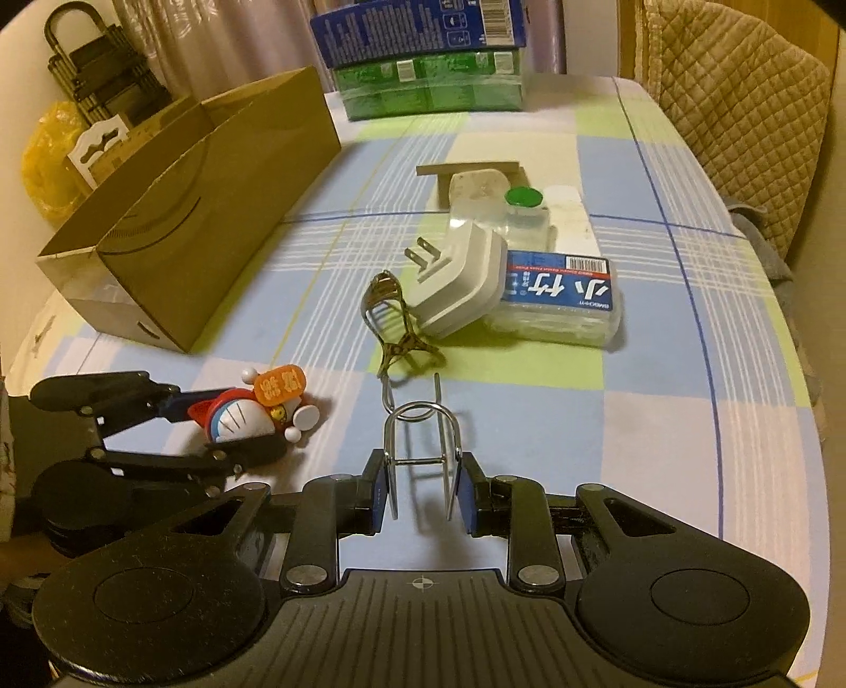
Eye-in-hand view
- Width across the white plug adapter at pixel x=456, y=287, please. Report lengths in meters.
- 0.064m
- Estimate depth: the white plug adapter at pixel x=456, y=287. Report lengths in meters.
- 0.215m
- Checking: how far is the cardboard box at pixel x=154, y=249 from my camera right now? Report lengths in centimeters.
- 24.4cm
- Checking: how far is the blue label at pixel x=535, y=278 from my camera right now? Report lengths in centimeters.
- 23.0cm
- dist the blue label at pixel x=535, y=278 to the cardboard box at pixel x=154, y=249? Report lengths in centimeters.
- 27.8cm
